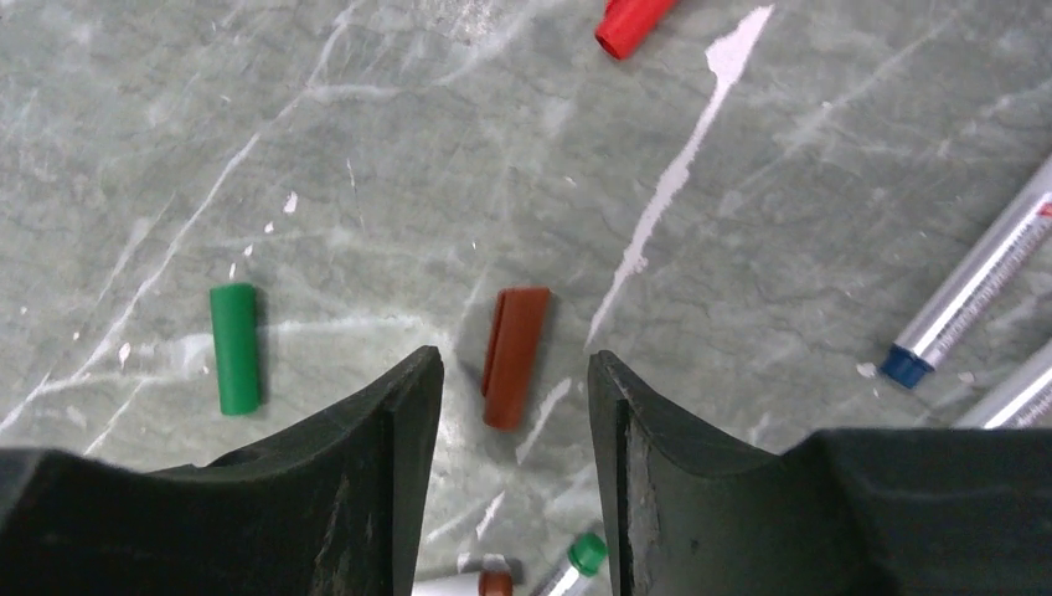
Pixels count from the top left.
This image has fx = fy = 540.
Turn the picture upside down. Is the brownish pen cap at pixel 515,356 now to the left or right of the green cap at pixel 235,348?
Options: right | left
left
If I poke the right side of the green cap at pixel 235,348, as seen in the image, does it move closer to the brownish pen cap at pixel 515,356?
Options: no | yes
no
